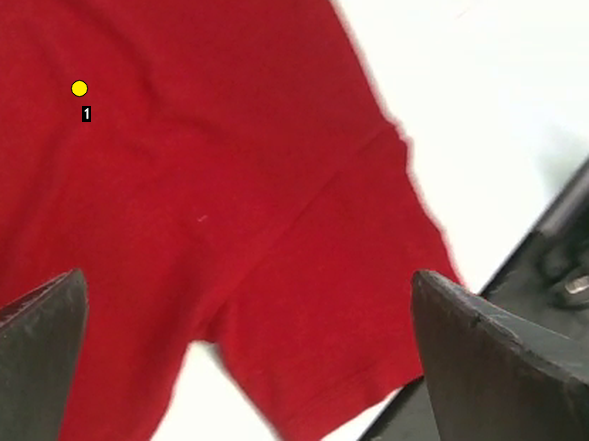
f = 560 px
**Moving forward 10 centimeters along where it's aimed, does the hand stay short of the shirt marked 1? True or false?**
true

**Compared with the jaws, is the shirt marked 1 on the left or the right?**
left

